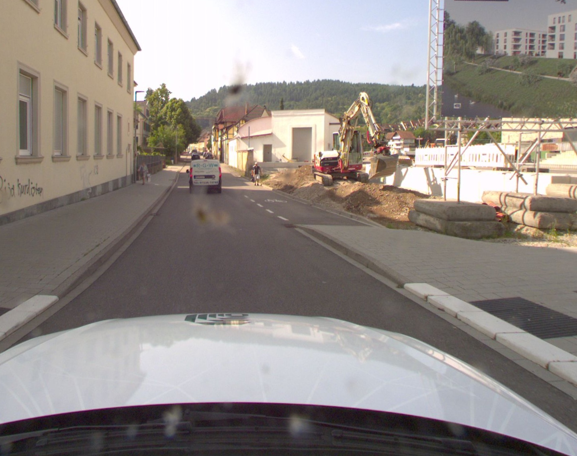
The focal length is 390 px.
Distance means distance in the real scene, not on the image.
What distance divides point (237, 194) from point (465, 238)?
13896 millimetres

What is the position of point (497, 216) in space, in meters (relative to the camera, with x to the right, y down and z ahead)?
(4.35, -0.34, 9.59)

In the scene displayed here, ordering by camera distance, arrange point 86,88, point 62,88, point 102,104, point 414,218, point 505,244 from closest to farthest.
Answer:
1. point 505,244
2. point 414,218
3. point 62,88
4. point 86,88
5. point 102,104

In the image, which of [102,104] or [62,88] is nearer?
[62,88]

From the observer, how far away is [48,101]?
991 cm

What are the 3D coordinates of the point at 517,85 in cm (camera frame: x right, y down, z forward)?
(475, -305, 908)

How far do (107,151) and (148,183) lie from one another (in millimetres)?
8851

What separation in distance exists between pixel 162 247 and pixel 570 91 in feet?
30.2

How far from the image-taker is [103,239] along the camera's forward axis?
23.5ft

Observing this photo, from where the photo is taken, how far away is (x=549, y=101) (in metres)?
9.30

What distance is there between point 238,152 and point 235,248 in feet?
127

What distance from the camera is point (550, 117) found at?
30.7 feet

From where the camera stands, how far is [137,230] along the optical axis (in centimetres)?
892

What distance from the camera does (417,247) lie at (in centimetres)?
725

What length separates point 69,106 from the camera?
38.4ft

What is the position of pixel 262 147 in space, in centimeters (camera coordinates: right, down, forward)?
(-339, -949, 4603)

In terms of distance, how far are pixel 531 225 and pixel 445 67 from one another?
3.64 metres

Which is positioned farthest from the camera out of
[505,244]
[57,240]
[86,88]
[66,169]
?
[86,88]

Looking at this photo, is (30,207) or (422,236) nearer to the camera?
(422,236)

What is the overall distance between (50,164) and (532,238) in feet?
38.9

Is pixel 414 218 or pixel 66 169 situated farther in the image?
pixel 66 169

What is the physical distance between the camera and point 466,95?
8.91 meters

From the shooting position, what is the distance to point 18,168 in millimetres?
8390
